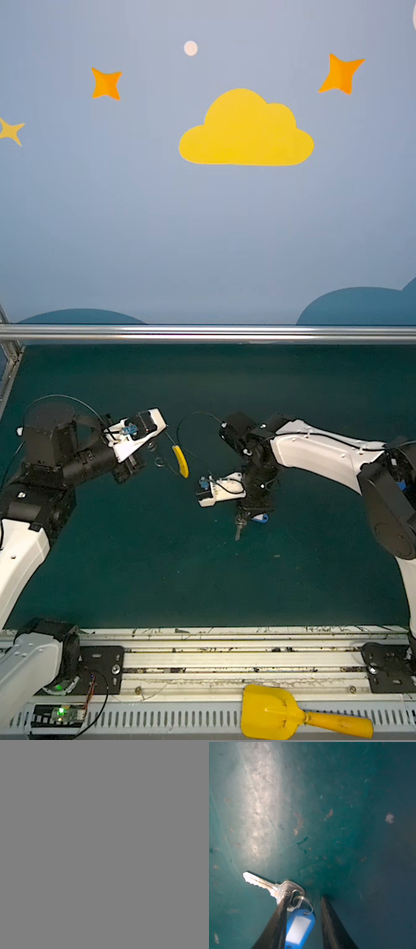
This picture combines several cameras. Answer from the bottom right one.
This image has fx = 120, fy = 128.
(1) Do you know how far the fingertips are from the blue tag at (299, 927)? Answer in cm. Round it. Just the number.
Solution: 2
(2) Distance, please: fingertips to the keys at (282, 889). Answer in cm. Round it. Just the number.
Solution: 2
